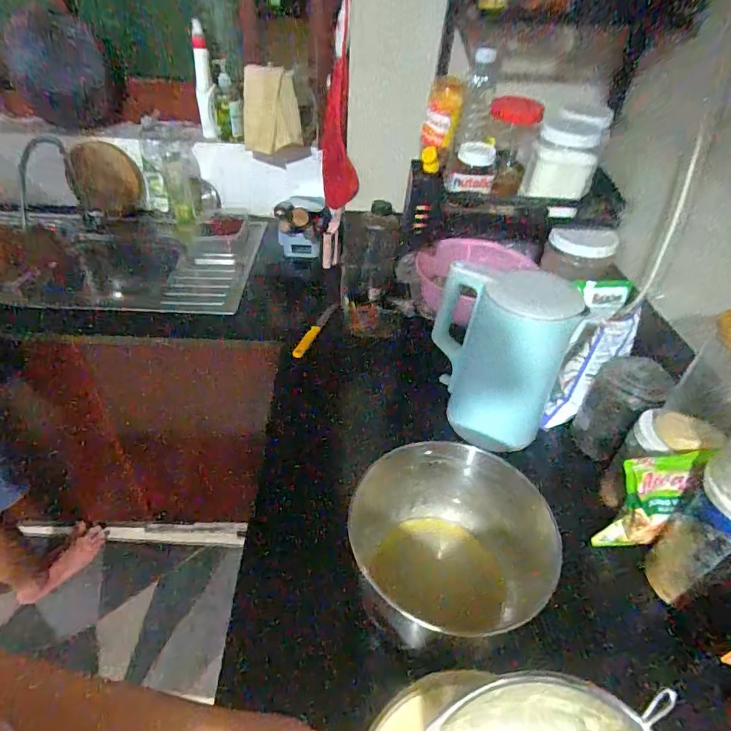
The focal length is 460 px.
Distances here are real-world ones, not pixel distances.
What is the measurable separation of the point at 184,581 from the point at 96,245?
1030 mm

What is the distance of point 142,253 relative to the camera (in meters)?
1.35

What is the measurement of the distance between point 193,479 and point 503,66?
1.08 m

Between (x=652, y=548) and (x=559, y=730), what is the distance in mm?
356

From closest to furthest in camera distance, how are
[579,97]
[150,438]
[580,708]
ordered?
[580,708], [579,97], [150,438]

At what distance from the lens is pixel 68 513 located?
3.563 ft

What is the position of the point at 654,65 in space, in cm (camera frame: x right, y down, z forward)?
(47.2, -49.0, 75.9)

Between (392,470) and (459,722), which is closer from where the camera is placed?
(459,722)

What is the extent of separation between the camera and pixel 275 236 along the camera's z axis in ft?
3.89

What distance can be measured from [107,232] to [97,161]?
0.615 feet

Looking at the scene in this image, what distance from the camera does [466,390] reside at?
780 mm

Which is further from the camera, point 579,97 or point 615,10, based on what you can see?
point 579,97

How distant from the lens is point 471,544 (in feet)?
2.09

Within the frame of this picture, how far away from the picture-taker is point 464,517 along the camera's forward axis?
0.63 m

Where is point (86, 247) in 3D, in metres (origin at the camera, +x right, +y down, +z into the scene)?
(-0.778, -0.328, 1.297)

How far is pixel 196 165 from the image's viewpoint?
1.32m

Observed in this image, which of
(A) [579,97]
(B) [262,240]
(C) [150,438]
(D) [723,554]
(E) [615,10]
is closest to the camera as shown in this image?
(D) [723,554]

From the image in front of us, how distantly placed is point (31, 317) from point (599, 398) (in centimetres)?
102.0

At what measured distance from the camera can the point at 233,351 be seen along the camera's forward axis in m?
1.04

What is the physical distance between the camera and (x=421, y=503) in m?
0.63

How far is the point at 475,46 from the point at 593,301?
0.44m

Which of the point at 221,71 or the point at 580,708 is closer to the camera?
the point at 580,708

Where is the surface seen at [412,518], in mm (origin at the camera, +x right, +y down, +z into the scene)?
(65, 213, 646)
